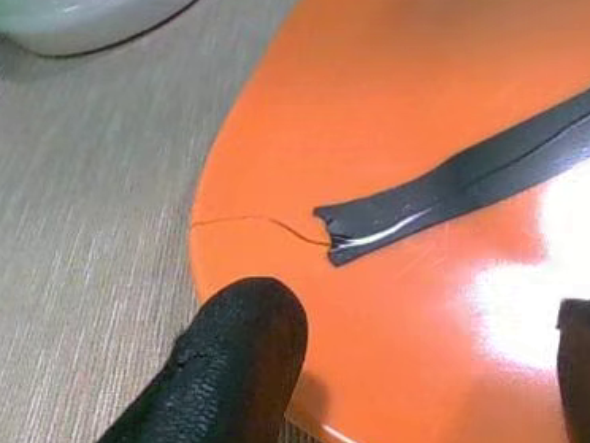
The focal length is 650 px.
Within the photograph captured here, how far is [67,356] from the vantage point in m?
0.15

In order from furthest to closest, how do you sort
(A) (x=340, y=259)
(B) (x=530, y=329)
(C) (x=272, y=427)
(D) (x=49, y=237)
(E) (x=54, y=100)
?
1. (E) (x=54, y=100)
2. (D) (x=49, y=237)
3. (A) (x=340, y=259)
4. (B) (x=530, y=329)
5. (C) (x=272, y=427)

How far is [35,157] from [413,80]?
122 millimetres

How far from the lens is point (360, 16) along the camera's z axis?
192 millimetres

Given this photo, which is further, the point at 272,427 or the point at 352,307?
the point at 352,307

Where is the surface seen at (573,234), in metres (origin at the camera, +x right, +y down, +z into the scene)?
(0.055, 0.002, 0.123)

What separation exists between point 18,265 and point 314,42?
102mm

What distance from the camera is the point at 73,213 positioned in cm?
18.9

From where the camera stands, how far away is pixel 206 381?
7.1 centimetres

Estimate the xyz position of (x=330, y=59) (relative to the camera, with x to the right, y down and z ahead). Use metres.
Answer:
(0.010, -0.046, 0.186)

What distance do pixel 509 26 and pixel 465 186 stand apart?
0.06 meters

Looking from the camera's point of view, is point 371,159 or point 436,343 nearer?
point 436,343

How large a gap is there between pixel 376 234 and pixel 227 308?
0.06m

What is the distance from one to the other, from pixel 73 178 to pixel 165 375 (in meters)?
0.14

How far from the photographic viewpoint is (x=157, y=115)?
0.687ft

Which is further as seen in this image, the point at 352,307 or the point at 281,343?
the point at 352,307

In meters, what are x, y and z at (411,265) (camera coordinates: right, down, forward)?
(0.024, 0.009, 0.131)

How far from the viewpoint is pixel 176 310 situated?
147 millimetres

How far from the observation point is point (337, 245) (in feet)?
0.46

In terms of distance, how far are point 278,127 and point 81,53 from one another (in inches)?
4.80

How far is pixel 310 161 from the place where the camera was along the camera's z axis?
0.16 m

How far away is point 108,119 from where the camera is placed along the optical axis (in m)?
0.22

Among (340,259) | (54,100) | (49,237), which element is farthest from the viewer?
(54,100)
